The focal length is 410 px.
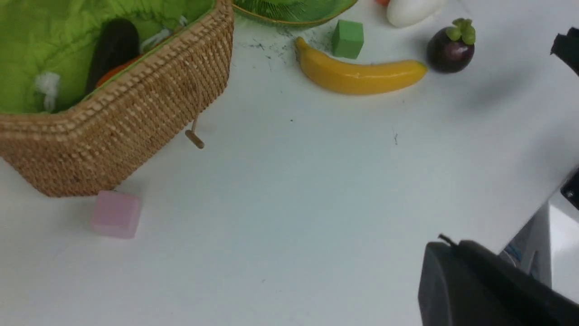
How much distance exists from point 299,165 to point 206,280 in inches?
6.68

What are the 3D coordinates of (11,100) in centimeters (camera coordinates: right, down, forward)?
(-26.5, -6.4, 38.8)

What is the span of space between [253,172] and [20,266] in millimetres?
242

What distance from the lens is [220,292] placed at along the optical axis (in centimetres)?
40.1

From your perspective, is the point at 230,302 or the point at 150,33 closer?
the point at 230,302

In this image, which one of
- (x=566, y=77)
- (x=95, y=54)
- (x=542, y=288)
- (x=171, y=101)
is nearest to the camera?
(x=542, y=288)

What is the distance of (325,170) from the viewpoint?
1.617 feet

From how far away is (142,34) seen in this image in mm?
501

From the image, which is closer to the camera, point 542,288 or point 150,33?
point 542,288

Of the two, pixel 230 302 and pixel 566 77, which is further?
pixel 566 77

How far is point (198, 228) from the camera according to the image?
0.428m

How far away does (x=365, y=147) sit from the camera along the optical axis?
0.520m

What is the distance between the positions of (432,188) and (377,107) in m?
0.131

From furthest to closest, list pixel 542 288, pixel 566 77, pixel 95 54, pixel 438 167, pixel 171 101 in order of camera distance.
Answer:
1. pixel 566 77
2. pixel 438 167
3. pixel 95 54
4. pixel 171 101
5. pixel 542 288

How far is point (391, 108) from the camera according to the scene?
1.837ft

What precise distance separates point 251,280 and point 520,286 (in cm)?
34.7

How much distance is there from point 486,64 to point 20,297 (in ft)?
2.200

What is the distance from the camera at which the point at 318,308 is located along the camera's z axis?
41.1cm

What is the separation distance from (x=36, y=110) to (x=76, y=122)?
0.462 feet

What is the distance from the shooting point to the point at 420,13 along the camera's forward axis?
1.988 ft

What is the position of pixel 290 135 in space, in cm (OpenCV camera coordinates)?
(-0.1, -4.1, 50.8)

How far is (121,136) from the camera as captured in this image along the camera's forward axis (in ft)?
1.183

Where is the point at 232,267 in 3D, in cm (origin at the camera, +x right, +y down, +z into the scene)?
(-5.9, 10.1, 41.5)
